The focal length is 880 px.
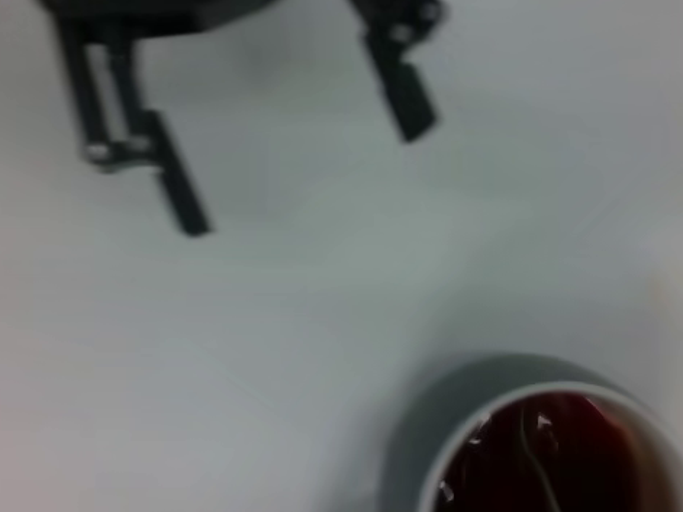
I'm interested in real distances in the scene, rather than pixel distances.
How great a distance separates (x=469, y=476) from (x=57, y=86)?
205mm

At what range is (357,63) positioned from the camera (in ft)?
1.09

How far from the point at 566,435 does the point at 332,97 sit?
0.15 m

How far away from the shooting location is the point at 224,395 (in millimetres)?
319

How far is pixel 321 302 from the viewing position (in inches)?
12.71

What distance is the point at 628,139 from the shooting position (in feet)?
1.08

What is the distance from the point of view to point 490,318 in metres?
0.32

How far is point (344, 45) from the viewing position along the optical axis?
333mm

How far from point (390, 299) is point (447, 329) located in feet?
0.08

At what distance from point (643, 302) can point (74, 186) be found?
214 millimetres

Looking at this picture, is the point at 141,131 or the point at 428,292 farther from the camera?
the point at 428,292

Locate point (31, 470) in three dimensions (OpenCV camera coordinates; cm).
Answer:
(-10.7, 7.4, 31.5)

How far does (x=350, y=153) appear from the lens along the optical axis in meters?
0.33

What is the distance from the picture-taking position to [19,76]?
33.0 centimetres

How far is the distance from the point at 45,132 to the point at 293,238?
0.10 meters

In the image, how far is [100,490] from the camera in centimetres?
31.4

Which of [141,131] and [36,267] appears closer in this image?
[141,131]

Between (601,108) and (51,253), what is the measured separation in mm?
211

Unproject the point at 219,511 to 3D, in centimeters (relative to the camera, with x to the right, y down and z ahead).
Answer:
(-4.2, 8.9, 31.5)

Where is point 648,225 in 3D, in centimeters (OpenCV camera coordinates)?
(11.6, -1.1, 32.8)
